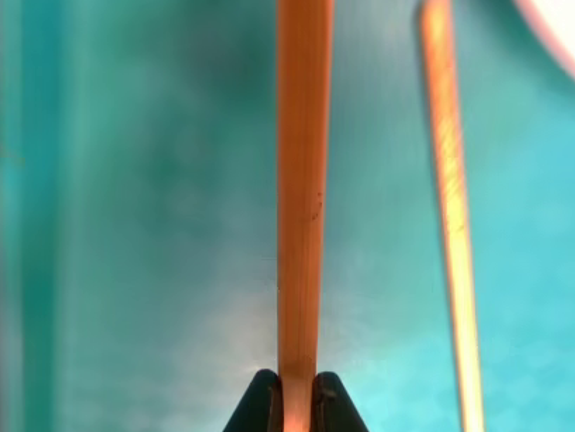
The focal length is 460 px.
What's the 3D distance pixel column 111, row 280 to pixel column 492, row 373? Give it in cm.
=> 15.5 centimetres
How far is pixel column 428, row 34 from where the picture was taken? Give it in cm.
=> 14.2 centimetres
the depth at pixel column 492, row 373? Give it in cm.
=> 18.1 centimetres
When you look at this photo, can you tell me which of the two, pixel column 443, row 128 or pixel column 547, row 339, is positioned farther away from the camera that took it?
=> pixel column 547, row 339
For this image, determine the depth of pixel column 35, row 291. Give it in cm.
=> 16.5 centimetres
